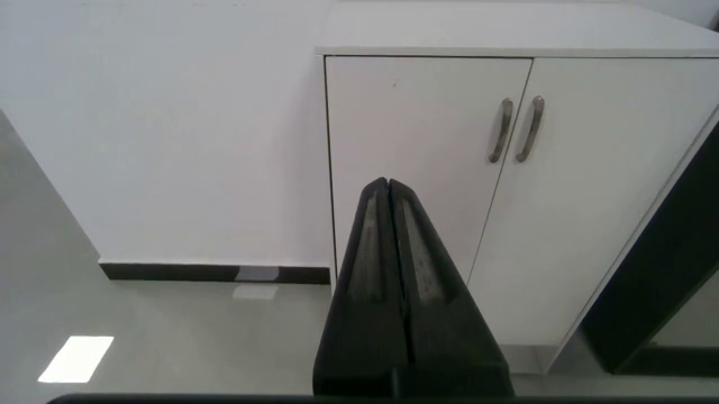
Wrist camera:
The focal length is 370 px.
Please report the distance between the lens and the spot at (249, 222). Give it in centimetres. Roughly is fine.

83 centimetres

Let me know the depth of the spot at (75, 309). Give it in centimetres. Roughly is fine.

89 centimetres

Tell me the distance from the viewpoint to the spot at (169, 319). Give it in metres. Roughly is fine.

0.88 metres

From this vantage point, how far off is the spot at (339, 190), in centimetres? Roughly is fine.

48 centimetres

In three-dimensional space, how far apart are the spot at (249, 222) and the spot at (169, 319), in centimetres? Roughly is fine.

32 centimetres

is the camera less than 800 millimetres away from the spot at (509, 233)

yes

